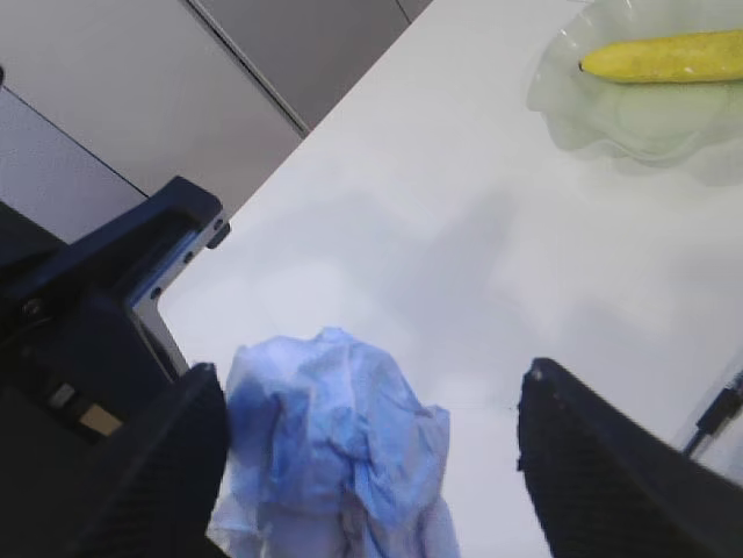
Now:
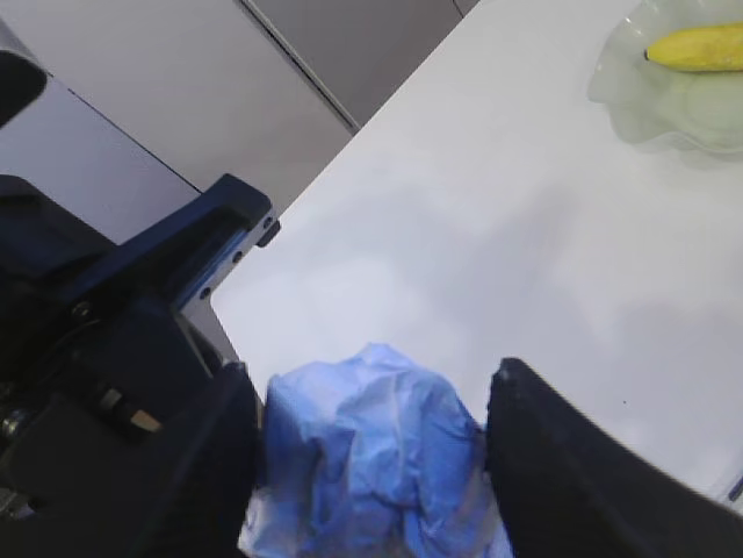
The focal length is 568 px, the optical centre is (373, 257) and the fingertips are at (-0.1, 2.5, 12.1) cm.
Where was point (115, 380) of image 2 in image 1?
[67, 376]
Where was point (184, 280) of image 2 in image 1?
[134, 280]
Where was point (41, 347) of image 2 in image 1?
out of view
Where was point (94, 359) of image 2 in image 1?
[45, 356]
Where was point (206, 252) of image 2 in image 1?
[156, 253]
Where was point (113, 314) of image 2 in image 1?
[64, 312]
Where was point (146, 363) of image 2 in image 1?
[103, 360]
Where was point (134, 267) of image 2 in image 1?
[85, 266]
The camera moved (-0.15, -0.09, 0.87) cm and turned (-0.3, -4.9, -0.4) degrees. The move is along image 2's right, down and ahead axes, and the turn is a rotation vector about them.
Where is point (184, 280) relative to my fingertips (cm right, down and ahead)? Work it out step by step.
Match in image 1: (134, 280)
Lens distortion: small
Without the rotation = (134, 280) rotated by (0.3, 4.9, 0.4) degrees = (189, 275)
Parallax in x = 189 - 184 = 5 px, too small to triangulate
Estimated depth ≈ 19.4 cm
Right of the camera = (x - centre x) * depth / focal length = (184 - 373) * 19.4 / 568 = -6.5 cm
Down from the camera = (y - centre y) * depth / focal length = (280 - 257) * 19.4 / 568 = 0.8 cm
From the fingertips = (right, down, depth) - fingertips = (-6.5, 0.8, 19.4) - (-0.1, 2.5, 12.1) = (-6.4, -1.7, 7.3) cm
Would the fingertips close on that exact spot? no
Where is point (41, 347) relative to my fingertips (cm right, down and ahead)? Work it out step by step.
Match in image 1: out of view, so can't triangulate
Estimated depth ≈ 16.9 cm
Right of the camera = (x - centre x) * depth / focal length = (41 - 373) * 16.9 / 568 = -9.9 cm
Down from the camera = (y - centre y) * depth / focal length = (347 - 257) * 16.9 / 568 = 2.7 cm
From the fingertips = (right, down, depth) - fingertips = (-9.9, 2.7, 16.9) - (-0.1, 2.5, 12.1) = (-9.8, 0.2, 4.8) cm
Would the fingertips close on that exact spot? no
